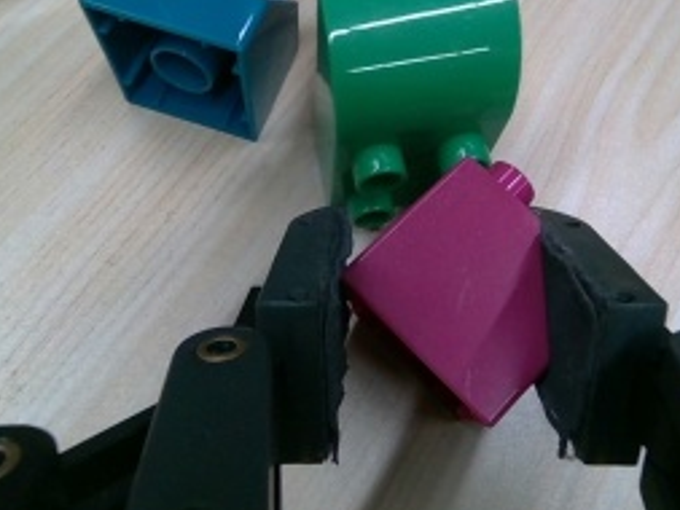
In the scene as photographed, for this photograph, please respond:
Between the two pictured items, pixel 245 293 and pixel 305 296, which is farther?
pixel 245 293

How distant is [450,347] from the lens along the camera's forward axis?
82mm

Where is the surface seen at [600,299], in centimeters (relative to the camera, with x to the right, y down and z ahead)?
(3.2, 0.5, 6.9)

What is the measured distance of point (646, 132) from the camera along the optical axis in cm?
13.9

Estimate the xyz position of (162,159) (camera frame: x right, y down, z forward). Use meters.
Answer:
(-0.039, -0.021, 0.131)

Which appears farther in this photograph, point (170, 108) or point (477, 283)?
point (170, 108)

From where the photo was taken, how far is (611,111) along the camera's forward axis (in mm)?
141

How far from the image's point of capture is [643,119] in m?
0.14

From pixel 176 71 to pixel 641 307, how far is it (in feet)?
0.33

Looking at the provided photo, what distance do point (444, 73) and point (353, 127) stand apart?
17mm

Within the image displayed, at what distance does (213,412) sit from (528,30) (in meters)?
0.13

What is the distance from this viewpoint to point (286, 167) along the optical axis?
0.432 feet

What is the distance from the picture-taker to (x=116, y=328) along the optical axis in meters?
0.12

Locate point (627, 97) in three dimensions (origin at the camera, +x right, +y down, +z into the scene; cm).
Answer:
(7.4, -4.0, 14.3)

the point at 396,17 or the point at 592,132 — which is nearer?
the point at 396,17

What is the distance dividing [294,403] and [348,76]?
4.9 cm

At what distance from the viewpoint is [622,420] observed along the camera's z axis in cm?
7.4

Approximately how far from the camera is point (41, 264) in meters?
0.12

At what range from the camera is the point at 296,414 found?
7.8 cm

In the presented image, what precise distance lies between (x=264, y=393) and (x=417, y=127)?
0.167ft

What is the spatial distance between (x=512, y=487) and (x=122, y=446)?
0.07m
